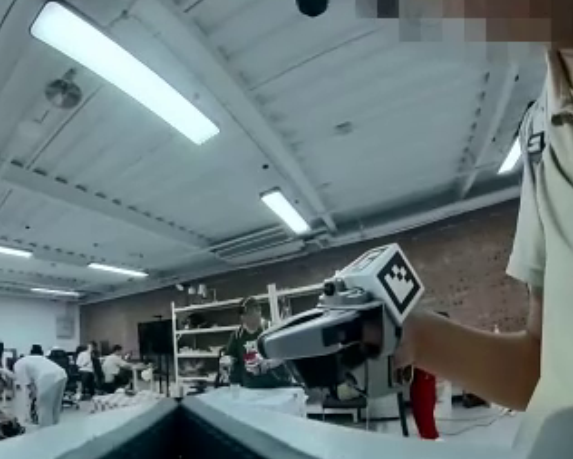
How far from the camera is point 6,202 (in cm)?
207.8

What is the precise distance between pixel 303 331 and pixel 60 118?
2319mm

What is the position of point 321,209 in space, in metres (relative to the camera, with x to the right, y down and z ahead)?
(0.465, -0.262, 3.834)

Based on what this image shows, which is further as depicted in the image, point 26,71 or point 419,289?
point 26,71

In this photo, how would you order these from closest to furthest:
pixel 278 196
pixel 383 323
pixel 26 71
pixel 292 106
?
pixel 383 323 → pixel 26 71 → pixel 292 106 → pixel 278 196

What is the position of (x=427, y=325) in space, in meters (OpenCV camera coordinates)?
(0.169, 0.105, 0.323)

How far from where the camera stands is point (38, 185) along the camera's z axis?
6.229 feet

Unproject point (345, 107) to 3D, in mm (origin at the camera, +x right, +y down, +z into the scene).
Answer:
(538, -1023, 2426)

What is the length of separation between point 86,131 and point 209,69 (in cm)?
118.7

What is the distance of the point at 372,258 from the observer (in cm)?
34.4

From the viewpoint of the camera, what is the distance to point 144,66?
45.76 inches

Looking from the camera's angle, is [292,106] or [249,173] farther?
[249,173]

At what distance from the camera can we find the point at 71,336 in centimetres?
433.4

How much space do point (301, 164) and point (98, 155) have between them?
2.08 metres

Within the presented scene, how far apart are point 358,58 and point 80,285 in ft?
18.29

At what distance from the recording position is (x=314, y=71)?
1.99 meters

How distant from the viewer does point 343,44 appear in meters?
1.82

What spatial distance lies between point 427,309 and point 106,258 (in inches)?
194.95

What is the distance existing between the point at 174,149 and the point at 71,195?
123.0 cm

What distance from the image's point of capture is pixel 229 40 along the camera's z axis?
1.58m

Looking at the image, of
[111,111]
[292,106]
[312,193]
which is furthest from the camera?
[312,193]

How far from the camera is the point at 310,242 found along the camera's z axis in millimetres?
4669

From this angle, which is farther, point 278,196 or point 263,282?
point 263,282
